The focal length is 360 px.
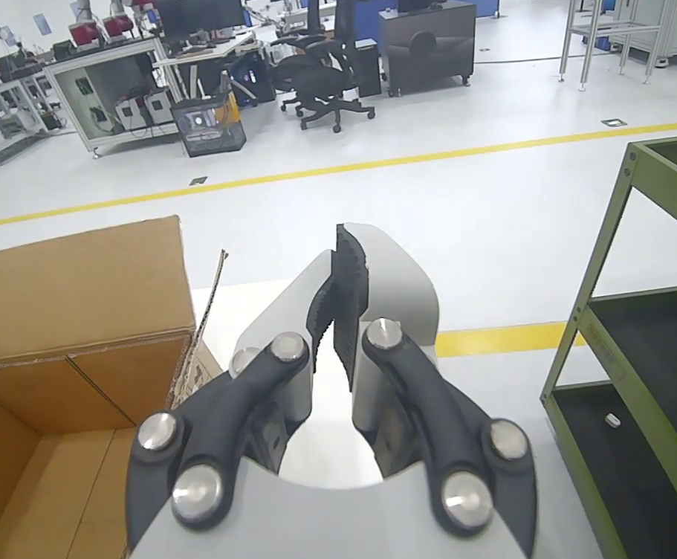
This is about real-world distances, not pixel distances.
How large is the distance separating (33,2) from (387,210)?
6.183 meters

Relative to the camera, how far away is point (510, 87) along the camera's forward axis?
2.833 m

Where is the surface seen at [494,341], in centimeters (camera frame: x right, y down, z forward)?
(50.3, 20.5, 117.5)

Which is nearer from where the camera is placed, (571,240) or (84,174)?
(571,240)

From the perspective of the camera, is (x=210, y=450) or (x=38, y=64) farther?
(x=38, y=64)

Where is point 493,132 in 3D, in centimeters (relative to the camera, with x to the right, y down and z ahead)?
(102.2, -98.1, 229.5)

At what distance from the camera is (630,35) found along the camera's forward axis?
2682mm

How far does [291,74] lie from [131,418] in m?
2.836

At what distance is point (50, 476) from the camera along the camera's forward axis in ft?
1.451

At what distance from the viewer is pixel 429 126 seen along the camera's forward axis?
99.28 inches

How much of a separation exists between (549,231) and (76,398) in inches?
65.72

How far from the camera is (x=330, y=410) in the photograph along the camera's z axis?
0.455 m

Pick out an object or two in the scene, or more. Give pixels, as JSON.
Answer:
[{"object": "green shelf cart", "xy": [621, 289]}]

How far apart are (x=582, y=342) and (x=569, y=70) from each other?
3.035 m

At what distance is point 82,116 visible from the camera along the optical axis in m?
3.125

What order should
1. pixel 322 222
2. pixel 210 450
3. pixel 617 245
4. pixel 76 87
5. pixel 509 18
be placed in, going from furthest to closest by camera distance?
1. pixel 509 18
2. pixel 76 87
3. pixel 322 222
4. pixel 617 245
5. pixel 210 450

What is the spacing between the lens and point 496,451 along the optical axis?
0.226 feet

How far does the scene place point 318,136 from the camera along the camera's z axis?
273.6 cm
